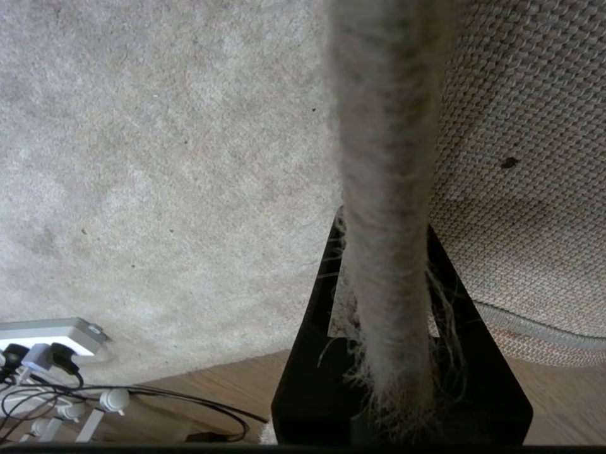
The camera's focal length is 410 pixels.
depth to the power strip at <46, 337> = 57.3 centimetres
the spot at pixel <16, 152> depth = 35.4 centimetres
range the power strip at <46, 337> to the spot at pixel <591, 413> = 74.5 centimetres
